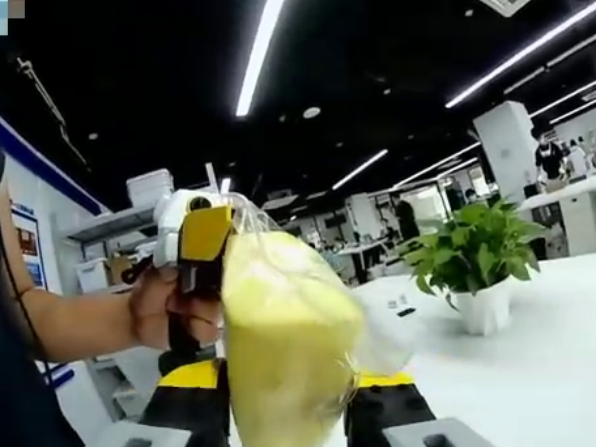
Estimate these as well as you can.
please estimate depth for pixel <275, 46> Roughly 2.20 metres.
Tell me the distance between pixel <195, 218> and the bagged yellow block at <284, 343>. Roughly 0.10 metres.
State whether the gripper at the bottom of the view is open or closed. The gripper is open, with its two jaws apart on either side of the yellow item.
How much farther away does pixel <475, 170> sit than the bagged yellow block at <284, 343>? Roughly 4.88 metres.
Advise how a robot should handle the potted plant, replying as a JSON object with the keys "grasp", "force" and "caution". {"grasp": "hold the pot by its sides", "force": "gentle but firm", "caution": "keep the pot upright and avoid crushing the leaves"}
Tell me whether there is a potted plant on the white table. Yes, there is a leafy green plant in a white pot on the table.
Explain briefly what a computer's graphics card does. A graphics card processes and renders the images that a computer shows on its display.
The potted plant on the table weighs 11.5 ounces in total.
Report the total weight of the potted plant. The potted plant weighs 11.5 ounces in total.
